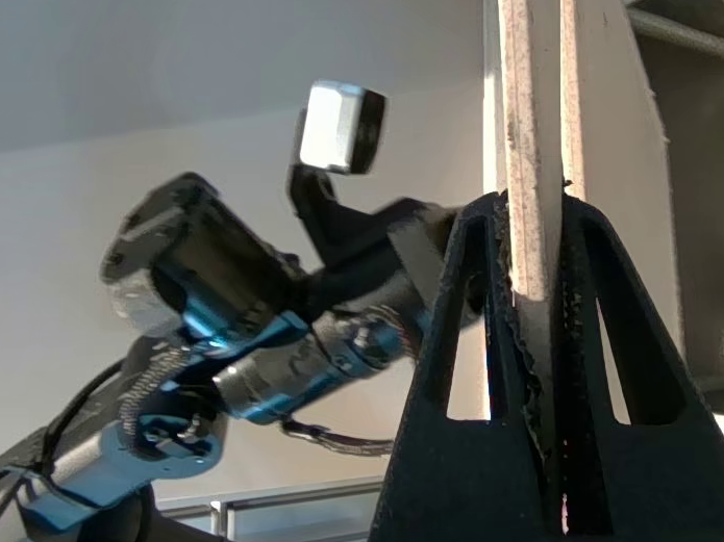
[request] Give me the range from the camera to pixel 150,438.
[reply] 37.2 cm
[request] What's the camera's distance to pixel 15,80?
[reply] 60.9 cm
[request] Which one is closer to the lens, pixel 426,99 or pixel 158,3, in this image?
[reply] pixel 158,3
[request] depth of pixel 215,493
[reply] 67.7 cm
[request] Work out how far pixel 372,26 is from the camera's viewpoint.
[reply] 73.7 cm
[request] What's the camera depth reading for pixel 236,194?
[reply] 68.4 cm
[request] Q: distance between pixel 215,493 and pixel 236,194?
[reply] 28.7 cm
